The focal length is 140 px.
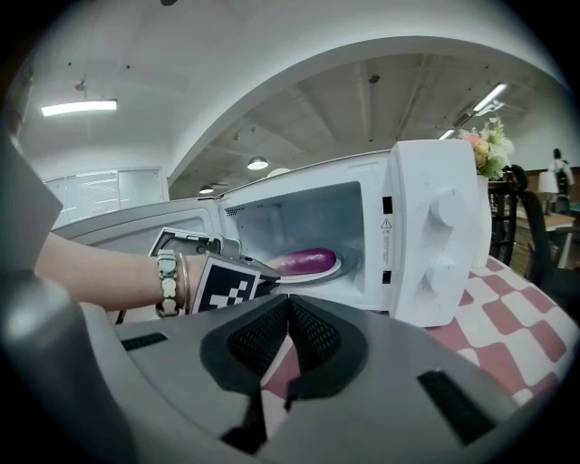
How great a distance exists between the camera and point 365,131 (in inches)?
132.25

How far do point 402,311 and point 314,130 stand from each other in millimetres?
4425

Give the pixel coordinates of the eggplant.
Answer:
(304,262)

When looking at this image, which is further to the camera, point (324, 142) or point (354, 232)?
point (324, 142)

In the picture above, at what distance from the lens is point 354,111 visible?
2.524 m

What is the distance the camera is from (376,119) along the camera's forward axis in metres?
2.715

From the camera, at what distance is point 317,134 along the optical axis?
3.581 m

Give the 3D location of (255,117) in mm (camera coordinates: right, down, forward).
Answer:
(-863, -2616, 2582)

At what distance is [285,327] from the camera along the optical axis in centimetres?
9.8

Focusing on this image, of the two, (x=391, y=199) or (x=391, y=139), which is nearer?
(x=391, y=199)

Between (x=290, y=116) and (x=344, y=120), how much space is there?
1.445 meters

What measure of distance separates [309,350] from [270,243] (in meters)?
0.407

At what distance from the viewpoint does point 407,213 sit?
121 mm

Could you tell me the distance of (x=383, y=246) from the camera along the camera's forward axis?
0.165 meters

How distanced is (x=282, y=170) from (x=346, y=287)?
0.293 metres

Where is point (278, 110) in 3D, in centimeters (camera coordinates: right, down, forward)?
(-30.7, -268.7, 247.2)

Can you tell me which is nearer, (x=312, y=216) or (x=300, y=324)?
(x=300, y=324)

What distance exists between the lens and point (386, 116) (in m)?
2.534
